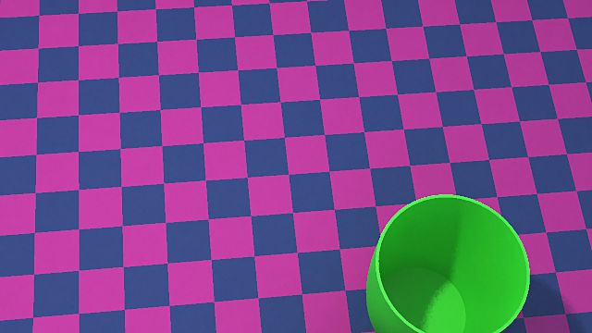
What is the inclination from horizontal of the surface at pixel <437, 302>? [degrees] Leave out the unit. 0
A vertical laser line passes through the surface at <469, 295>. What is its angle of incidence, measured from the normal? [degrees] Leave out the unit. 75
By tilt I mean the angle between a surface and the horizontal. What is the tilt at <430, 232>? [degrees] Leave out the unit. 84
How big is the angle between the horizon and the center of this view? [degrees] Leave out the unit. 65
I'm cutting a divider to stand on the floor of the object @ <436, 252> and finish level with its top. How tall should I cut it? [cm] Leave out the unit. 10.1
